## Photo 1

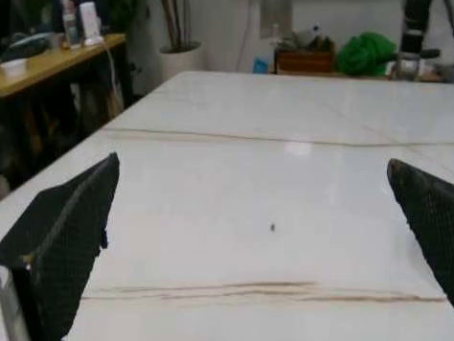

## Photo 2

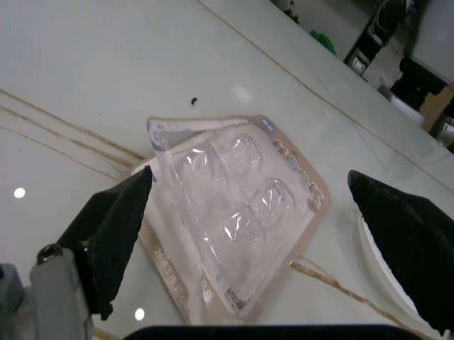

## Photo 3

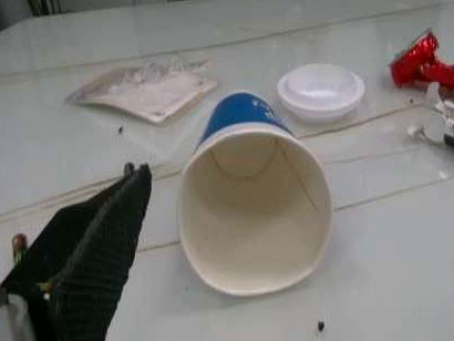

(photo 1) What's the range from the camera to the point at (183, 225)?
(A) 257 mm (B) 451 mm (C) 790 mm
B
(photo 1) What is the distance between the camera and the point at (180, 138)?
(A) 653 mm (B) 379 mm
A
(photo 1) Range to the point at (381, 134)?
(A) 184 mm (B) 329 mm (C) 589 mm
C
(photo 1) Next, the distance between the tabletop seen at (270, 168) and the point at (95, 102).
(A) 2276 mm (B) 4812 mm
A
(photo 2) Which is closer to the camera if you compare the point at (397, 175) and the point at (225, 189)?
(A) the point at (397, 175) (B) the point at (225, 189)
B
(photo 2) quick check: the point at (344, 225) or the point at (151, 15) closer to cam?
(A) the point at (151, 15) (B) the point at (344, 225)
B
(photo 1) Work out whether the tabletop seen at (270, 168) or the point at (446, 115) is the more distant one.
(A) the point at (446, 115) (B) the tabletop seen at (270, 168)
A
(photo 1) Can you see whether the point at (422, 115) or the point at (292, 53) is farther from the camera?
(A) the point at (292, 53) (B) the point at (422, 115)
A
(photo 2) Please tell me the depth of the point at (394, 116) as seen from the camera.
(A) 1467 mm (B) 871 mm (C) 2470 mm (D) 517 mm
D
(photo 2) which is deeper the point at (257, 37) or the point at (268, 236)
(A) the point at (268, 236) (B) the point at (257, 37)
B
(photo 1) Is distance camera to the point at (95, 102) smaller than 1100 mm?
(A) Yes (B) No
B
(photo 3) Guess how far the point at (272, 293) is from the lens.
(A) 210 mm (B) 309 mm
A
